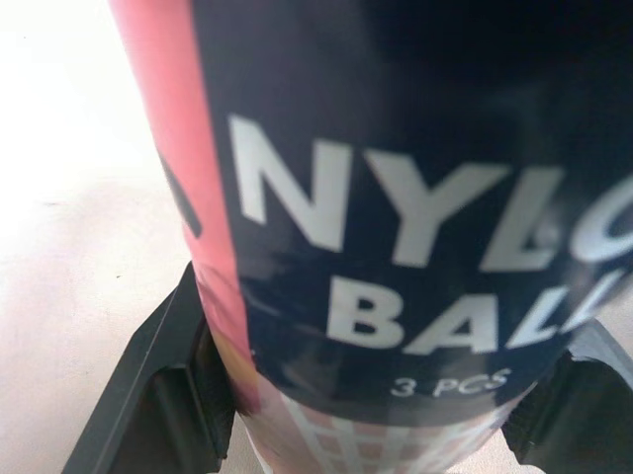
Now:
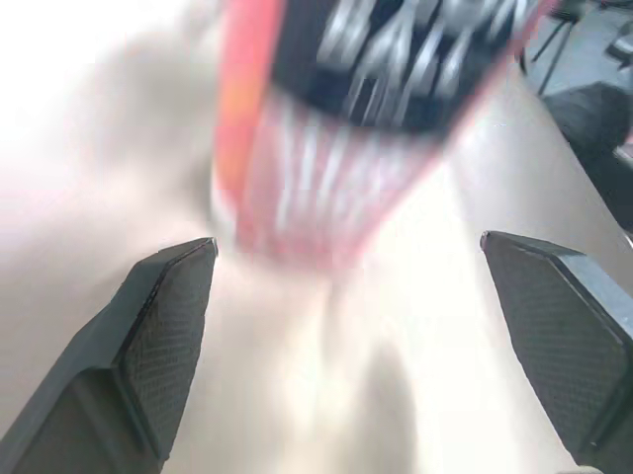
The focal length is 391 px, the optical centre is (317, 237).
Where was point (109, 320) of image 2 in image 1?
on the gripper
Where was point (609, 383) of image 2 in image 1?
on the gripper
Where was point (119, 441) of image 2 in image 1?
on the gripper
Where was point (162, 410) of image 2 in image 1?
on the gripper
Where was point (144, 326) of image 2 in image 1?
on the gripper
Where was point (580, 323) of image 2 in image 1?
on the gripper
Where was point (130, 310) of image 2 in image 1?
on the gripper
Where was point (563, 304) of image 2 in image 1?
on the gripper
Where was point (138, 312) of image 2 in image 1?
on the gripper
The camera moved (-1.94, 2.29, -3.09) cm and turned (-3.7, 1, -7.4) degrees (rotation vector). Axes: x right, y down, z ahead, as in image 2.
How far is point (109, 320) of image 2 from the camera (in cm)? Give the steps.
Match in image 1: it moves with the camera, so can't triangulate
Depth by eye ≈ 6.2 cm
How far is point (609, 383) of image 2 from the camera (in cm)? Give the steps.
Match in image 1: it moves with the camera, so can't triangulate
Depth by eye ≈ 6.0 cm
